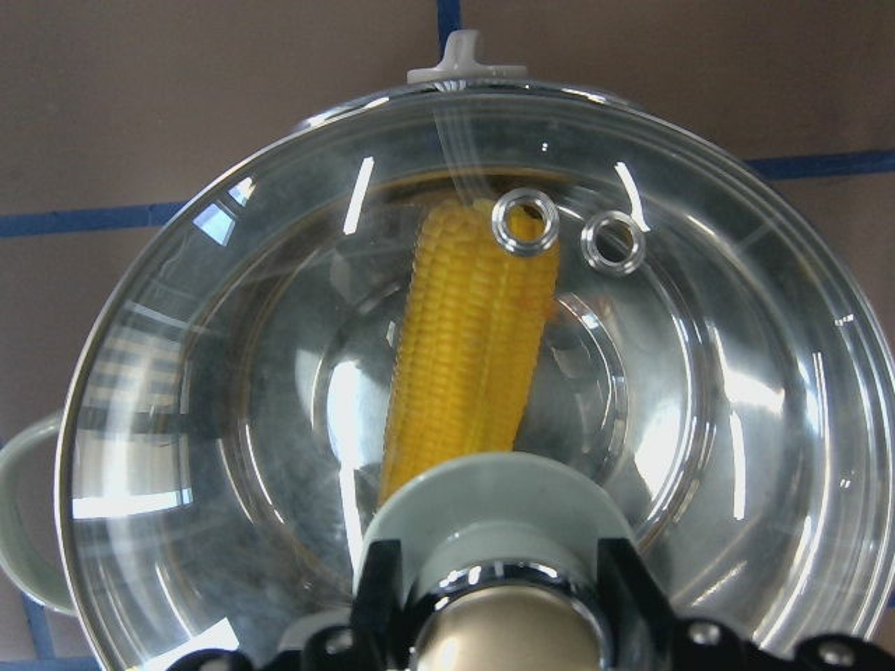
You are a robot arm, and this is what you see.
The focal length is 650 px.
Tell me how much farther the gripper must advance to line up with the corn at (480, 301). In inches, please.
Around 2.3 in forward.
Quick one: depth of the lid? In inches, please.
Roughly 9.5 in from the viewpoint.
Is the lid left or right of the robot hand?
Right, that's it.
From the wrist camera's point of view, how high or low is the corn relative to the gripper's aim? In inches, please.
2.6 in up in the wrist view.
Identify whether the end effector should move up or down in the wrist image to point at the lid.
Up, in the camera frame.
